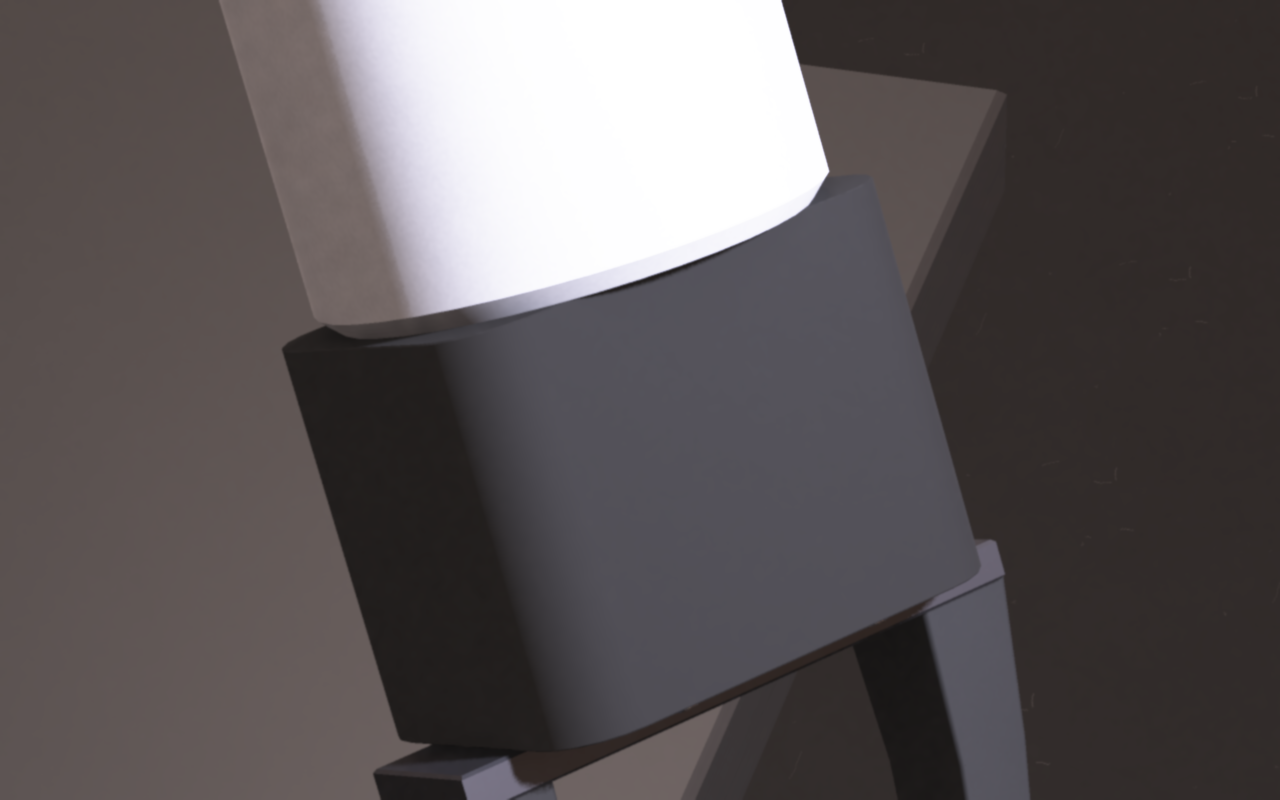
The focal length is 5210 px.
the depth at the spot at pixel <596, 317>, in cm? -> about 69.7 centimetres
how about the spot at pixel <863, 268>, is it farther than 40 centimetres from the camera
Answer yes or no. -> yes
How far off is the spot at pixel <863, 702> from whoever took this picture, in cm? -> about 249.7 centimetres
Would you say the spot at pixel <330, 243> lies more than 30 centimetres from where the camera is? Answer yes or no. -> yes
Taking the spot at pixel <48, 402> as the reference, how far behind it is the spot at pixel <1259, 163> in depth, in cm? -> about 179.2 centimetres
